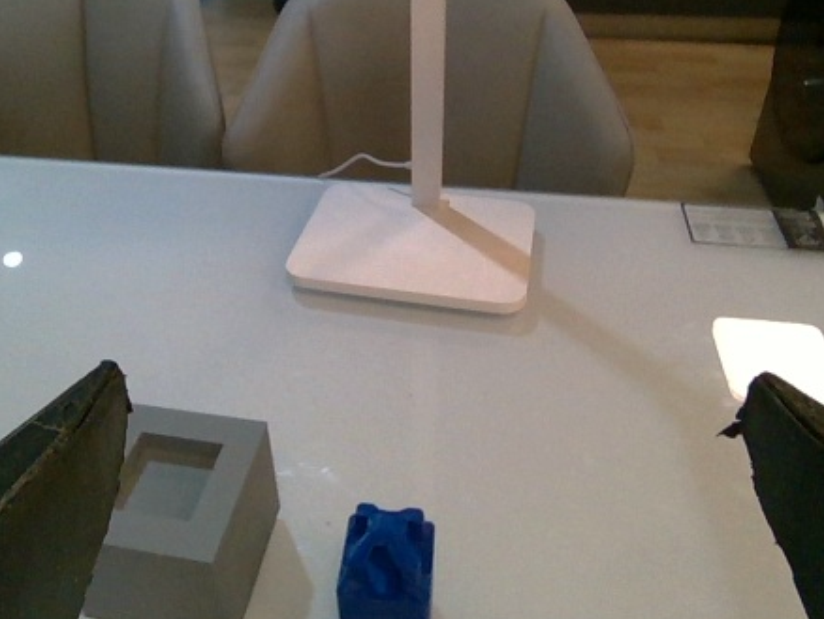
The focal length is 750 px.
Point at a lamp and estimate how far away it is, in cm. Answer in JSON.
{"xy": [433, 247], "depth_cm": 68.8}
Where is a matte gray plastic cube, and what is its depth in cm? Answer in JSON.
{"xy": [194, 510], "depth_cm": 38.6}
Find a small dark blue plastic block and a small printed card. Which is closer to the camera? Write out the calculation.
Small dark blue plastic block: at (382, 589), depth ≈ 35.6 cm
Small printed card: at (776, 228), depth ≈ 72.8 cm
Compare the depths: 35.6 < 72.8
Closer to the camera: small dark blue plastic block
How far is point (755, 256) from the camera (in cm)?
70.3
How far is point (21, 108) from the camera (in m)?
1.030
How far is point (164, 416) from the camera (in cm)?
43.3
